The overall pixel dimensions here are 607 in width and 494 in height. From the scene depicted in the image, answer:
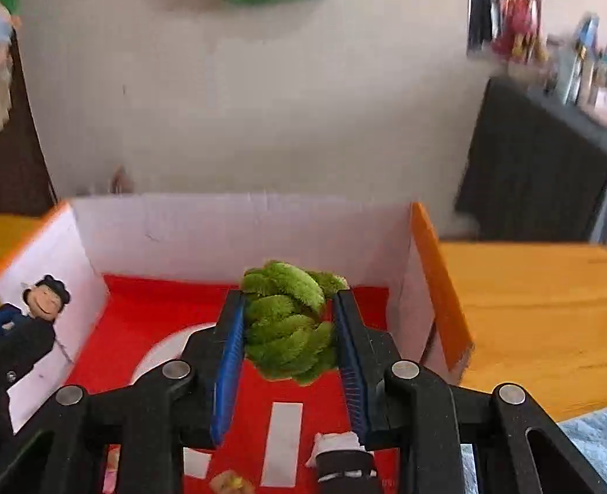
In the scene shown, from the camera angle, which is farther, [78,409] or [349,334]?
[349,334]

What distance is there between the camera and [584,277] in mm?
300

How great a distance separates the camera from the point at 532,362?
0.23 meters

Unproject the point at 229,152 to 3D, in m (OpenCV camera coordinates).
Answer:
(-0.245, -0.314, 1.153)

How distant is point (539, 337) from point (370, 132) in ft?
3.10

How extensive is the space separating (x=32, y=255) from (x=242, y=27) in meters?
0.95

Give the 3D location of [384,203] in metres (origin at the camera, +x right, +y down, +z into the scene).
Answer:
(0.051, -0.027, 0.222)

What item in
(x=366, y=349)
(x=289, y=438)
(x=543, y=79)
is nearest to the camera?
(x=366, y=349)

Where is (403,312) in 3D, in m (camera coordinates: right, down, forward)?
(0.067, 0.045, 0.233)

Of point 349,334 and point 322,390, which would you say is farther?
point 322,390

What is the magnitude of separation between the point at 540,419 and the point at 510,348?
0.756 feet

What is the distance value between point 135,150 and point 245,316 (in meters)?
1.26

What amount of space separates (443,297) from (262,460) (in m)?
0.14

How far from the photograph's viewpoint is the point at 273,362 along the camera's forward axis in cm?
10.7

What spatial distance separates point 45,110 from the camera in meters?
1.06

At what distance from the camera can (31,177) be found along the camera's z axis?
1167mm

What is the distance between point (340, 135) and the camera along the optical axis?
1.10m

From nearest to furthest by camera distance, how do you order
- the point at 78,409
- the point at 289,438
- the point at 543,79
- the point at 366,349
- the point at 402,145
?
1. the point at 78,409
2. the point at 366,349
3. the point at 289,438
4. the point at 543,79
5. the point at 402,145

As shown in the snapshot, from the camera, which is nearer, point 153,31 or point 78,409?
point 78,409

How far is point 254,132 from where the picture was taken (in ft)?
3.64

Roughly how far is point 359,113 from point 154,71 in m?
0.67

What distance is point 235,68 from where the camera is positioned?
0.98 meters

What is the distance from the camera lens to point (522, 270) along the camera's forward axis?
0.32m
